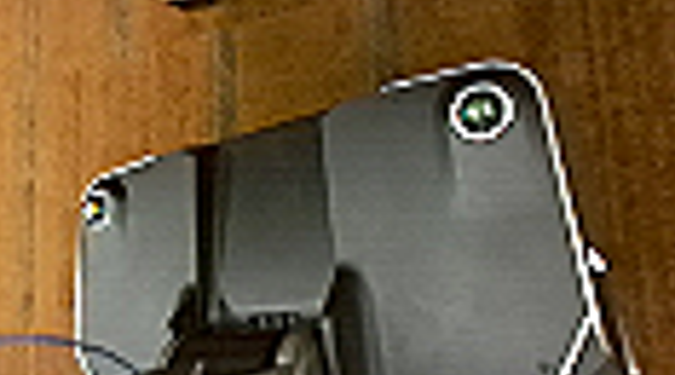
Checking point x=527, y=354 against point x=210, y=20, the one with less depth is point x=527, y=354.
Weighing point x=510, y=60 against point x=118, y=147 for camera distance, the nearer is point x=510, y=60.
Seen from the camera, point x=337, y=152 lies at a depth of 57 cm.
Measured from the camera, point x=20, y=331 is 117 cm away.
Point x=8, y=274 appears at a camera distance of 122 cm.
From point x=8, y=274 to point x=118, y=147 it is 47 cm.
